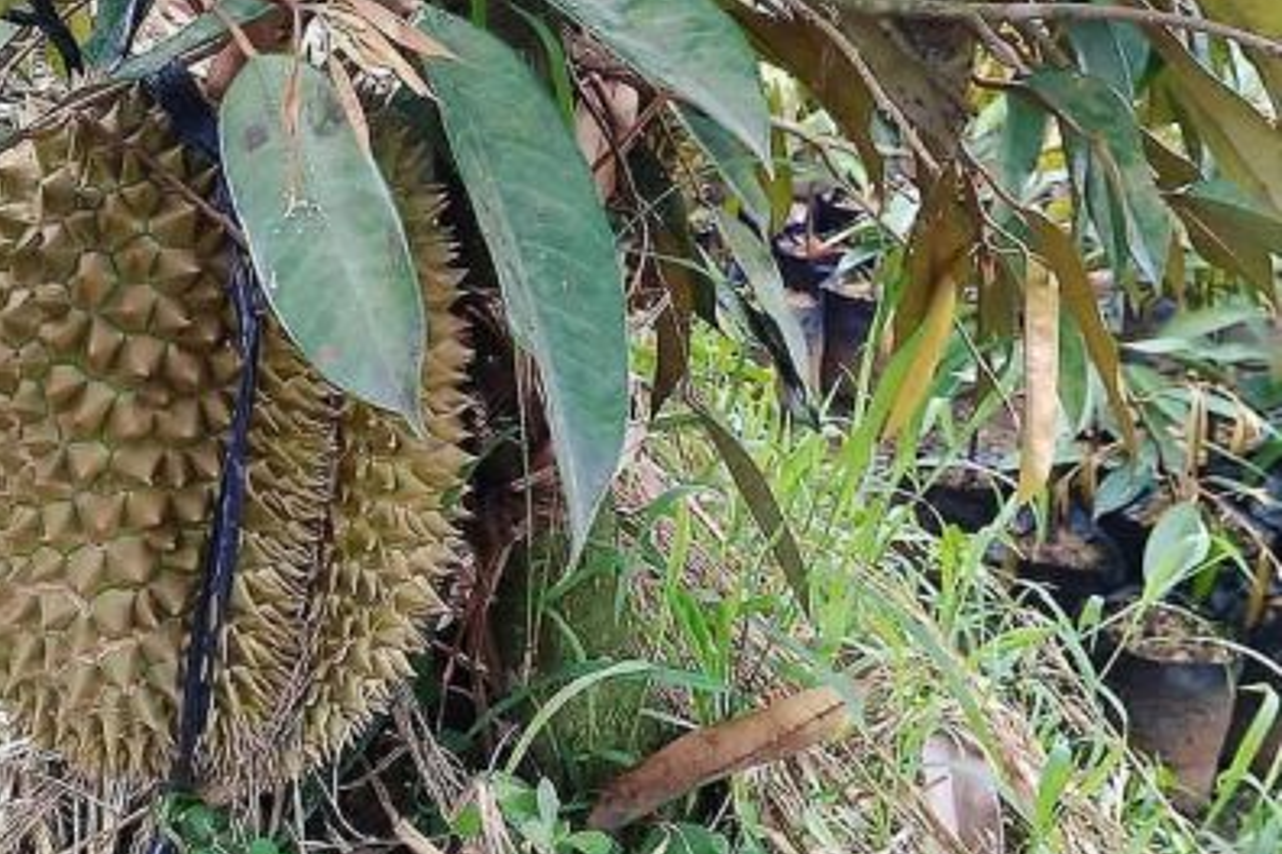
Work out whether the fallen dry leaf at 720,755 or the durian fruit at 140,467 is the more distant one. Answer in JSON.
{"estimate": "fallen dry leaf"}
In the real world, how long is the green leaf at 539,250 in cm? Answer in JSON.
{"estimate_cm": 17.1}
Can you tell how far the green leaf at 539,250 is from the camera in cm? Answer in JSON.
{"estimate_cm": 80.0}
